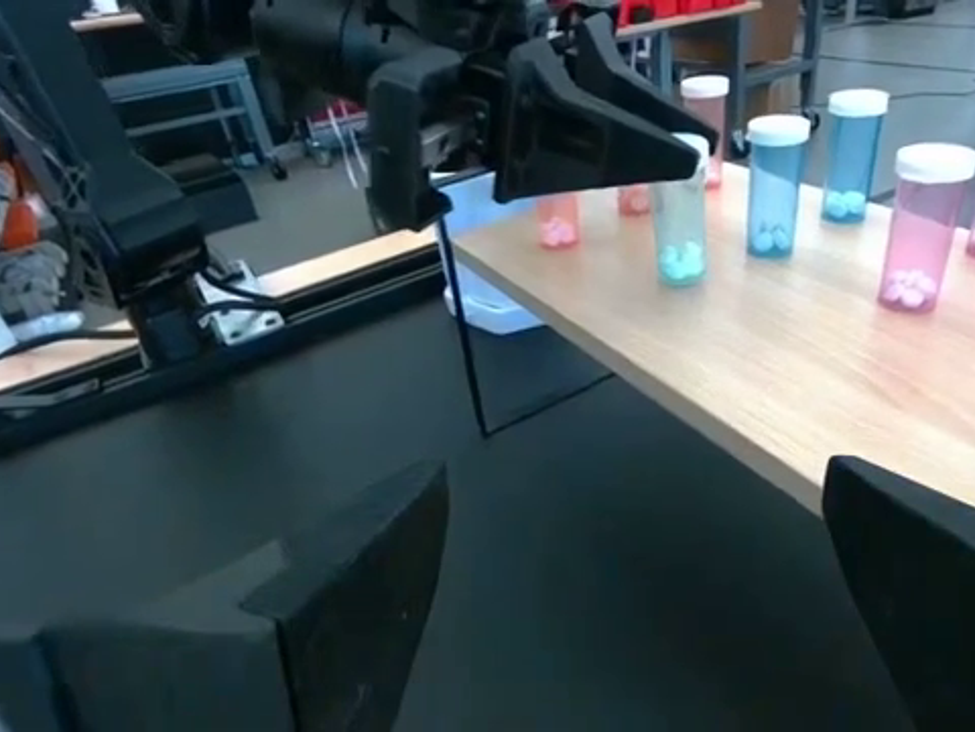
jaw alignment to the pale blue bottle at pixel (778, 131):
8.1 centimeters right / 5.3 centimeters up.
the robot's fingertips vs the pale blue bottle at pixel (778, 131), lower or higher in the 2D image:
Lower.
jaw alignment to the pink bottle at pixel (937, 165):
12.2 centimeters right / 4.2 centimeters up.
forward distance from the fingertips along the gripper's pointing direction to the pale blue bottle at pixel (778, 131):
21.2 centimeters.
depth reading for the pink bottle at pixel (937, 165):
23.6 centimeters.
